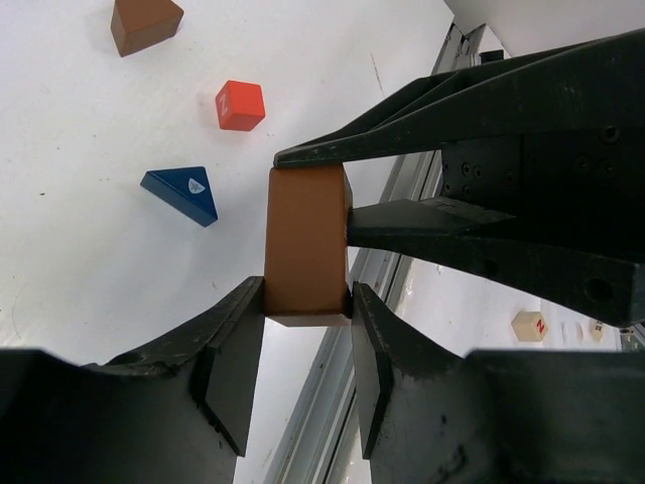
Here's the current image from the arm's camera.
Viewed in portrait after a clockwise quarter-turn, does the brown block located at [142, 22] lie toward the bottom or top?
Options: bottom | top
top

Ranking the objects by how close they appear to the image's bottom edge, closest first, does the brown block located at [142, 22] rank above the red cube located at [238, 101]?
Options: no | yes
no

